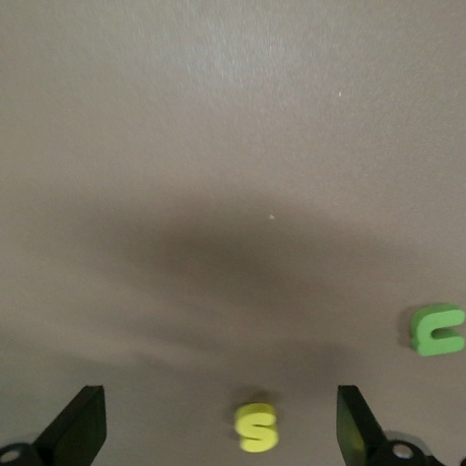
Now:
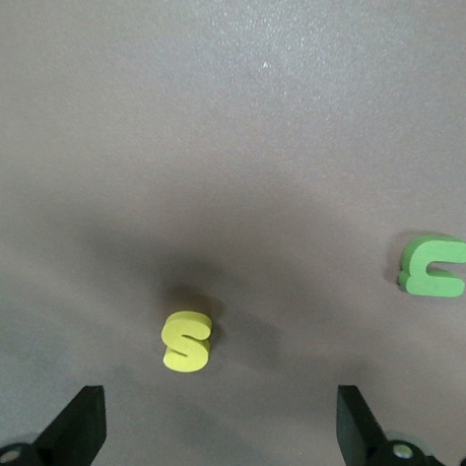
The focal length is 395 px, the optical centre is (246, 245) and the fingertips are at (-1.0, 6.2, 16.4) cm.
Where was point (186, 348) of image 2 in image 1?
[258, 434]
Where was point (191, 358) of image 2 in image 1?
[263, 441]
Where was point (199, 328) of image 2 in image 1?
[265, 417]
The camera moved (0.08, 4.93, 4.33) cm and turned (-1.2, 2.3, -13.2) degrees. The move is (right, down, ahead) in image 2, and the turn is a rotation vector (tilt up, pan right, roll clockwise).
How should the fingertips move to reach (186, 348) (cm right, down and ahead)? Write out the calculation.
In image 1: (258, 434)
Lens distortion: small
Corrected for the turn = (258, 434) rotated by (1.2, -2.3, 13.2) degrees = (200, 420)
Shift in y = 420 - 348 = 72 px
Pixels from centre = 420 - 245 = 175 px
Depth = (focal length * move down - pixels from centre * move ahead) / shift = (395 * 4.93 - 175 * 4.33) / 72 = (1947.35 - 757.75) / 72 = 1189.6 / 72 = 16.5 cm
Right of the camera = (x - centre x) * depth / focal length = (186 - 246) * 16.5 / 395 = -2.5 cm
Down from the camera = (y - centre y) * depth / focal length = (348 - 245) * 16.5 / 395 = 4.3 cm
From the fingertips = (right, down, depth) - fingertips = (-2.5, 4.3, 16.5) - (-1.0, 6.2, 16.4) = (-1.5, -1.9, 0.1) cm
If I closed now, would that point be between the fingertips? no
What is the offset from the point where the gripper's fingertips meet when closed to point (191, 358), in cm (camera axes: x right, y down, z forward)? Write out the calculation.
In image 1: (263, 441)
Lens distortion: small
Corrected for the turn = (263, 441) rotated by (1.2, -2.3, 13.2) degrees = (203, 428)
Shift in y = 428 - 358 = 70 px
Pixels from centre = 428 - 245 = 183 px
Depth = (focal length * move down - pixels from centre * move ahead) / shift = (395 * 4.93 - 183 * 4.33) / 70 = (1947.35 - 792.39) / 70 = 1154.96 / 70 = 16.5 cm
Right of the camera = (x - centre x) * depth / focal length = (191 - 246) * 16.5 / 395 = -2.3 cm
Down from the camera = (y - centre y) * depth / focal length = (358 - 245) * 16.5 / 395 = 4.7 cm
From the fingertips = (right, down, depth) - fingertips = (-2.3, 4.7, 16.5) - (-1.0, 6.2, 16.4) = (-1.3, -1.5, 0.1) cm
If I closed now, would that point be between the fingertips? maybe
